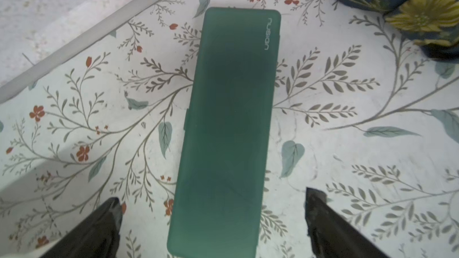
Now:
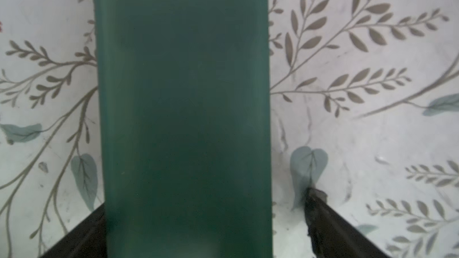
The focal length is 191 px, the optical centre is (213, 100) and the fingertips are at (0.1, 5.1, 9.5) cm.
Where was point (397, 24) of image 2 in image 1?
[350, 82]
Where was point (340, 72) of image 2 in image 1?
[315, 102]
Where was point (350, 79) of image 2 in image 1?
[321, 107]
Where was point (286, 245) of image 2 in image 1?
[273, 200]
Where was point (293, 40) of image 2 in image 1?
[291, 81]
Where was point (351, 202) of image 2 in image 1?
[316, 180]
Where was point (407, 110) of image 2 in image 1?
[354, 131]
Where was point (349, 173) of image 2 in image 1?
[316, 162]
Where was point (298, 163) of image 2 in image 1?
[286, 150]
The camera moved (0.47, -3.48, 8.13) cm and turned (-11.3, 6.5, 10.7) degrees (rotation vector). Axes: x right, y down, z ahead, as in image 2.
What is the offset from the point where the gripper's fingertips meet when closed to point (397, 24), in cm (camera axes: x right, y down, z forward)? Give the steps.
Same point in image 1: (350, 82)
Lens distortion: small
With the camera's turn undone = (350, 82) rotated by (11.3, -6.5, -10.7) degrees = (317, 23)
Shift in x = 317 - 397 = -80 px
Pixels from centre = 317 - 213 = 104 px
Depth = (focal length * move right - pixels from centre * move ahead) / shift = (191 * 0.47 - 104 * 8.13) / (-80) = (89.77 - 845.52) / (-80) = -755.75 / (-80) = 9.4 cm
Right of the camera: about 9.1 cm
Down from the camera: about -3.5 cm
From the fingertips = (right, down, depth) - fingertips = (9.1, -3.5, 9.4) - (0.1, 5.1, 9.5) = (9.0, -8.6, -0.1) cm
If I closed now, would that point be between the fingertips? no
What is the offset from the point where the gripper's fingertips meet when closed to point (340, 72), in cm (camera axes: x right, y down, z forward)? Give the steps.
Same point in image 1: (315, 102)
Lens distortion: small
With the camera's turn undone = (315, 102) rotated by (11.3, -6.5, -10.7) degrees = (286, 48)
Shift in x = 286 - 340 = -54 px
Pixels from centre = 286 - 213 = 73 px
Depth = (focal length * move right - pixels from centre * move ahead) / shift = (191 * 0.47 - 73 * 8.13) / (-54) = (89.77 - 593.49) / (-54) = -503.72 / (-54) = 9.3 cm
Right of the camera = (x - centre x) * depth / focal length = (340 - 213) * 9.3 / 191 = 6.2 cm
Down from the camera = (y - centre y) * depth / focal length = (72 - 100) * 9.3 / 191 = -1.4 cm
From the fingertips = (right, down, depth) - fingertips = (6.2, -1.4, 9.3) - (0.1, 5.1, 9.5) = (6.1, -6.5, -0.2) cm
If I closed now, would that point be between the fingertips? no
